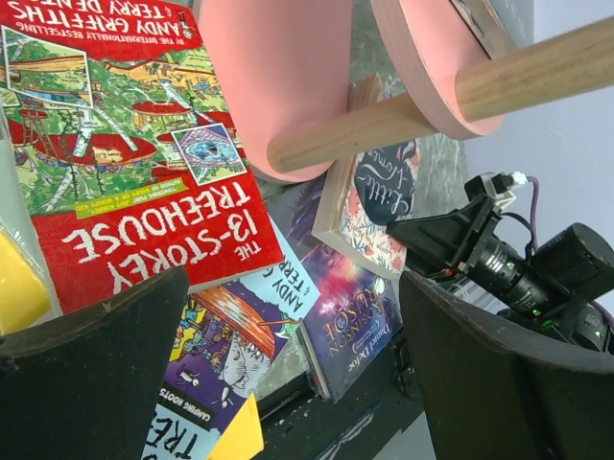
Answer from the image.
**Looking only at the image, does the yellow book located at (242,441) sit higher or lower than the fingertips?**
lower

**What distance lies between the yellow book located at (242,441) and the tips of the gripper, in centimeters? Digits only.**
22.4

